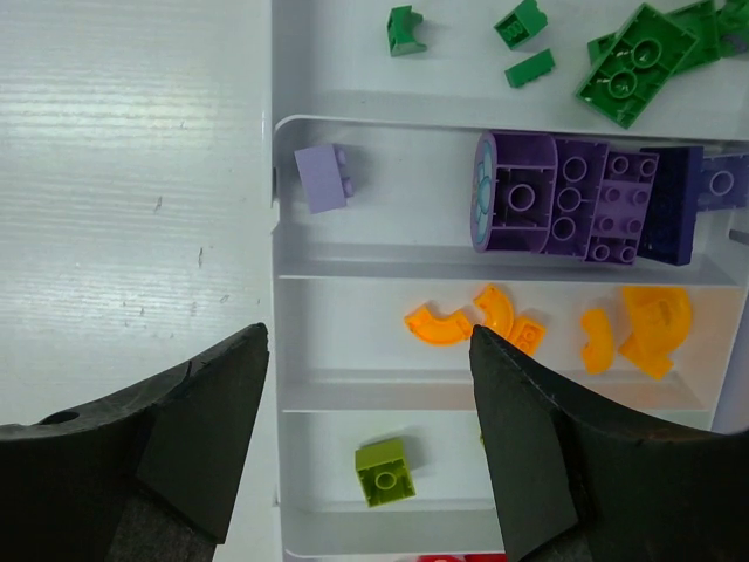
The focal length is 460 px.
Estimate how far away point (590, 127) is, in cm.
25.8
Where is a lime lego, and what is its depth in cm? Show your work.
Pixel: (386, 472)
Edge pixels: (376, 442), (390, 502)
Span in the image = √((390 - 376)² + (502 - 442)²) = 62 px
Physical span ≈ 3.8 cm
Depth = focal length · physical span / span in the image = 460 · 3.8 / 62 = 28.2 cm
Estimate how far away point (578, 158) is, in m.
0.24
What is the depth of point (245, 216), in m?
0.26
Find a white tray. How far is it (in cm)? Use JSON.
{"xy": [280, 235], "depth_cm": 25.2}
